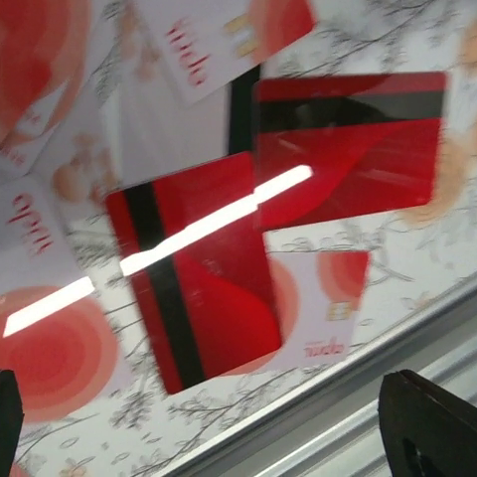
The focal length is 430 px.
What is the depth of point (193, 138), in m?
0.14
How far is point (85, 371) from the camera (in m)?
0.16
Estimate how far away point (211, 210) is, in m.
0.15
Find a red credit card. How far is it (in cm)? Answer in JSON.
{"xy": [351, 126], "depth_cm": 16.1}
